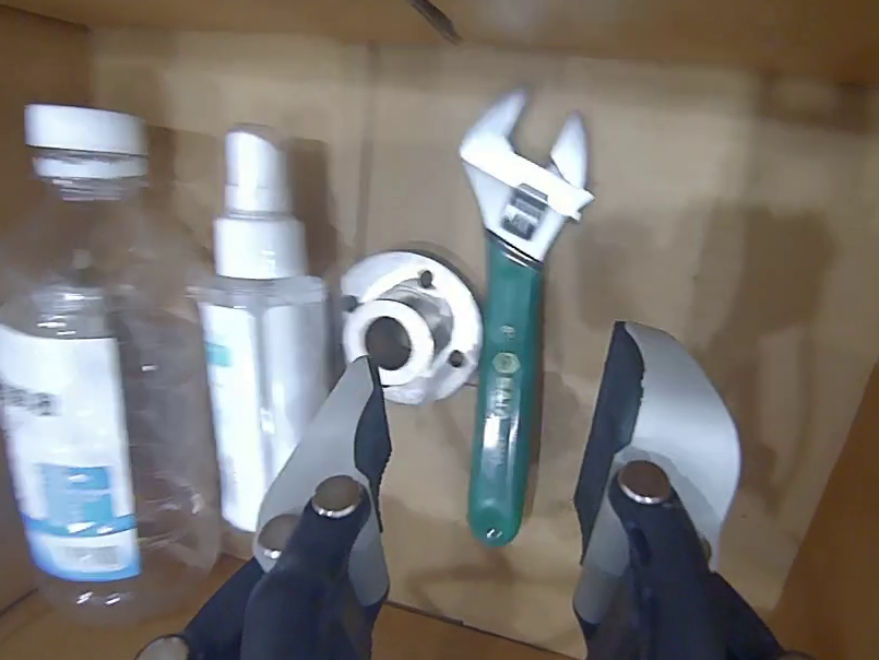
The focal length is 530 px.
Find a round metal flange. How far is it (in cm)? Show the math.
Pixel: (408, 310)
Endpoints: (408, 252), (415, 403)
Size in the image = √((415 - 408)² + (403 - 252)²) = 151 px
Real size ≈ 5.2 cm
Distance from the camera = focal length × real size / size in the image = 530 × 5.2 / 151 = 18.3 cm
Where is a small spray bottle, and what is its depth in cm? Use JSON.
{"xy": [263, 315], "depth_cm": 16.5}
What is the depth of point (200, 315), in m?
0.167
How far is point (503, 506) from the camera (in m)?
0.184
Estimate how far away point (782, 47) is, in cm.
11.7
